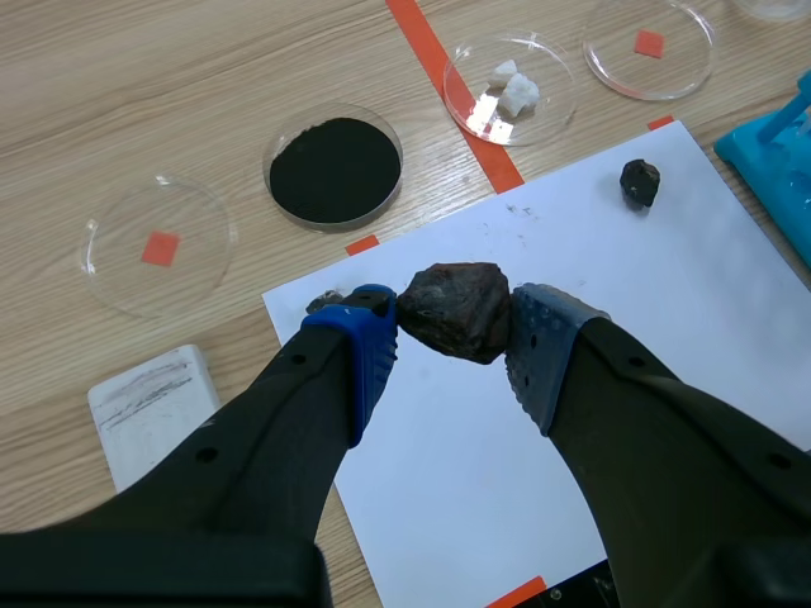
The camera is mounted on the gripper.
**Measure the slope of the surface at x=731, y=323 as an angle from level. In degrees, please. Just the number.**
0

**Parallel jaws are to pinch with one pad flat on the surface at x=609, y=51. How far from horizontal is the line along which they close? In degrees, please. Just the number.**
89

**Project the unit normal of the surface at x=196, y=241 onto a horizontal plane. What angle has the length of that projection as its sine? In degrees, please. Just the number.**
0

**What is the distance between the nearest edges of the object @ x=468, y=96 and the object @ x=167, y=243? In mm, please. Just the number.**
161

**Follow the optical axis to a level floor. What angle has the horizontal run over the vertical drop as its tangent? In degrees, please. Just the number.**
19

